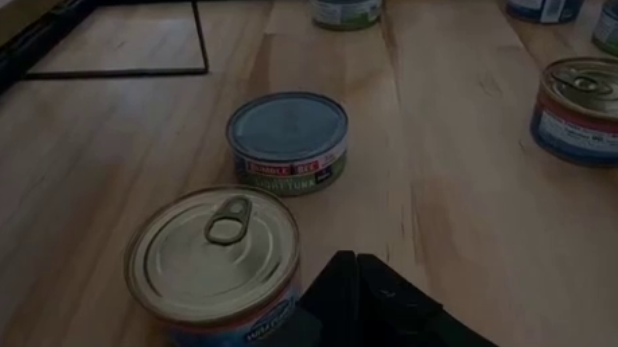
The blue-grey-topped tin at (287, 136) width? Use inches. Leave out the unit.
3.1

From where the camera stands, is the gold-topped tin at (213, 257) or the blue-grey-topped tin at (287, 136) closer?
gold-topped tin

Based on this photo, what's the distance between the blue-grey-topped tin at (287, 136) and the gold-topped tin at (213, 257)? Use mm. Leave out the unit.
113

